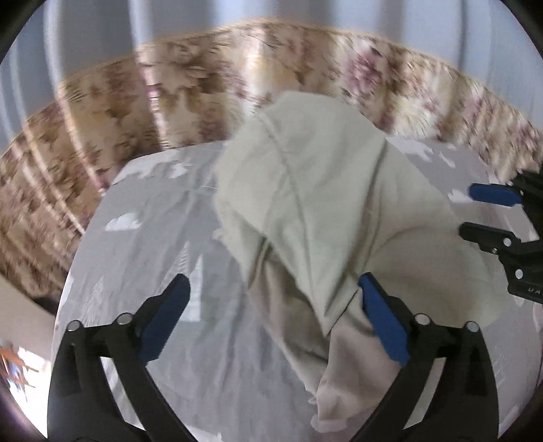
camera to the surface at [248, 135] distance pls
Answer in a sentence. Answer: The surface at [248, 135] sits about 0.147m away.
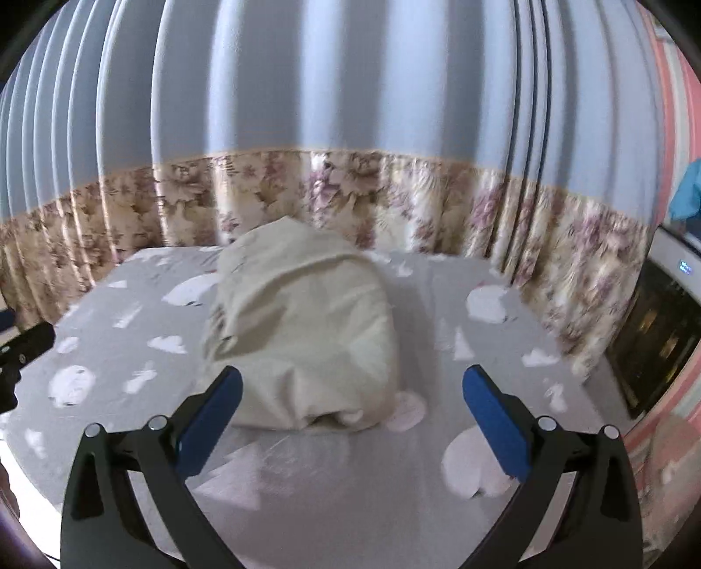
camera to the surface at [382, 339] distance pls
Answer in a sentence. Answer: The surface at [382, 339] sits about 0.278m away.
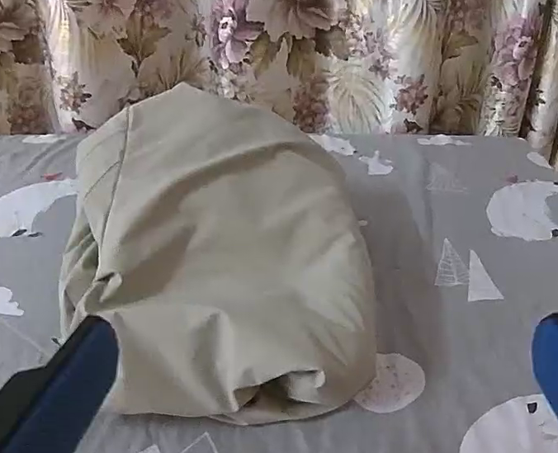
camera to the surface at [423, 77] distance pls
Answer in a sentence. Answer: The surface at [423, 77] sits about 0.694m away.
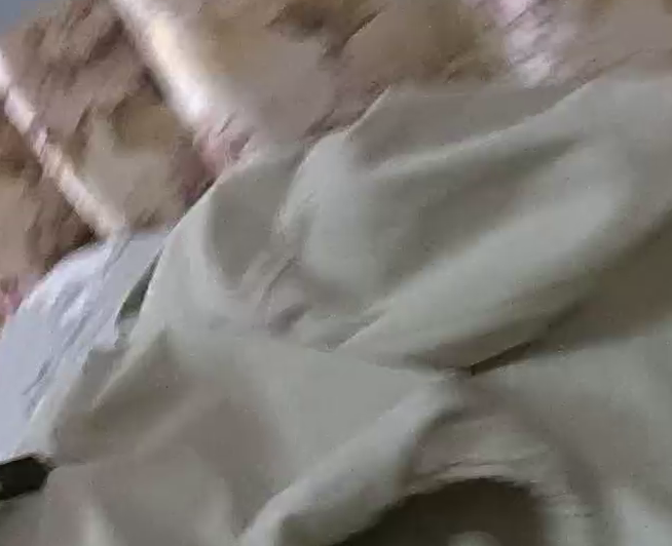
camera to the surface at [301, 393] distance pls
Answer in a sentence. Answer: The surface at [301, 393] sits about 0.238m away.
